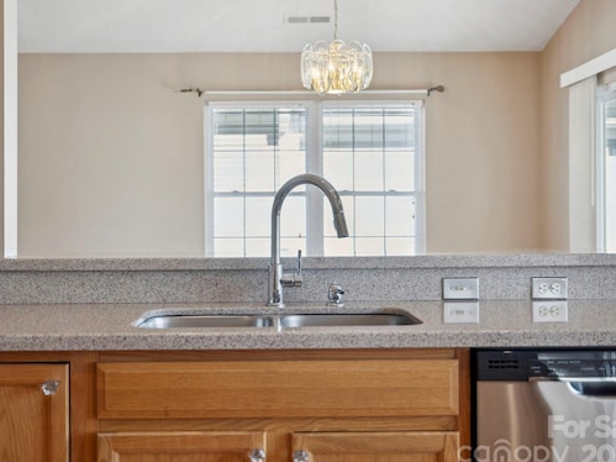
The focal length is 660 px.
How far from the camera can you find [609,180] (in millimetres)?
4827

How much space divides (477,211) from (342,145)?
129cm

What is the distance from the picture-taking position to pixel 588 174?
197 inches

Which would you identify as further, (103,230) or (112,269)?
(103,230)

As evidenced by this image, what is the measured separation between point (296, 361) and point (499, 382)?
17.0 inches

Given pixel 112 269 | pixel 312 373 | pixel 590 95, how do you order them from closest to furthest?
pixel 312 373
pixel 112 269
pixel 590 95

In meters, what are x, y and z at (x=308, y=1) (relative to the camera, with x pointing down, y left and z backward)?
(-1.73, 0.00, -4.96)

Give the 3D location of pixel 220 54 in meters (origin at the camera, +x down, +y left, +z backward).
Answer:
(-1.50, 0.75, -5.56)

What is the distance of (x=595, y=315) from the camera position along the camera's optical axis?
167 centimetres

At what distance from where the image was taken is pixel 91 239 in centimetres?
548

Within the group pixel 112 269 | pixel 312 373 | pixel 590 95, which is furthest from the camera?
pixel 590 95

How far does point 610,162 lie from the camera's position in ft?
15.8

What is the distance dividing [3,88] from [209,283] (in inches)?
32.6

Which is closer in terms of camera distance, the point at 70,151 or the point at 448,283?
the point at 448,283

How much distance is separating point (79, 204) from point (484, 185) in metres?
3.45

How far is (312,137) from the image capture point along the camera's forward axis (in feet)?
18.5

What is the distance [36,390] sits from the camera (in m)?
1.39

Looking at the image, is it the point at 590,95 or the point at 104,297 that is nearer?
the point at 104,297

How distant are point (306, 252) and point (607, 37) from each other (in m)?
2.79

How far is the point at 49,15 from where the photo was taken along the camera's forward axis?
4935 mm

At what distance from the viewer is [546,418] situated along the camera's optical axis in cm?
142

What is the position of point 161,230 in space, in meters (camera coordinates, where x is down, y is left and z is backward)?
(-0.01, 1.25, -5.54)

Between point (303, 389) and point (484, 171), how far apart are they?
4.65 metres
